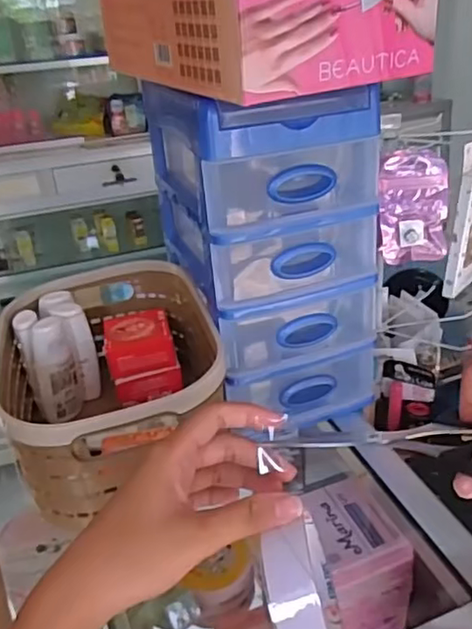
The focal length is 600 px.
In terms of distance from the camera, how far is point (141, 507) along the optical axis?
29.7 cm

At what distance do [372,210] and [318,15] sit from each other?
0.535 feet

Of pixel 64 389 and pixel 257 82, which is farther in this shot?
pixel 64 389

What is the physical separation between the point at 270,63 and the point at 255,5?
2.9 centimetres

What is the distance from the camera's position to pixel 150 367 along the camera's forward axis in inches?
20.49

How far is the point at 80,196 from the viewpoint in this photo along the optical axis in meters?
1.662

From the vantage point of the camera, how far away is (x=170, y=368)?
0.529 m

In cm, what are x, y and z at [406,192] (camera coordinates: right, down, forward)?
(15.1, -10.8, 52.4)

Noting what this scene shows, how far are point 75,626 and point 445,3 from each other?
2.297 meters

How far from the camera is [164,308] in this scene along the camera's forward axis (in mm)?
561

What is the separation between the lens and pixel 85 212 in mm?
1765

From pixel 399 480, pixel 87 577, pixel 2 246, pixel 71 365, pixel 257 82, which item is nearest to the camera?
pixel 87 577

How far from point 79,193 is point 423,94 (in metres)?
1.127

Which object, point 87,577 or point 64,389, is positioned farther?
point 64,389

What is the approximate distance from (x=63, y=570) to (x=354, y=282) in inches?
11.15

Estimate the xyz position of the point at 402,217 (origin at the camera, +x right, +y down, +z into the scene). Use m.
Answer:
(0.150, -0.088, 0.532)

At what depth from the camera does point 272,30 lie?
302 mm

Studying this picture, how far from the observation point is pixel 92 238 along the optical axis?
1.794m

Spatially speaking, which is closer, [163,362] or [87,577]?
[87,577]

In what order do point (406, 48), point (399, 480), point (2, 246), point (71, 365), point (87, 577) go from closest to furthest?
point (87, 577)
point (406, 48)
point (399, 480)
point (71, 365)
point (2, 246)

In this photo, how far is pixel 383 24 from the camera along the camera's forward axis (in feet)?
1.099

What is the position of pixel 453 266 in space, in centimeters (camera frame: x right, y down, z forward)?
(20.2, -4.4, 55.0)

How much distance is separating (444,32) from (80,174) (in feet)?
4.592
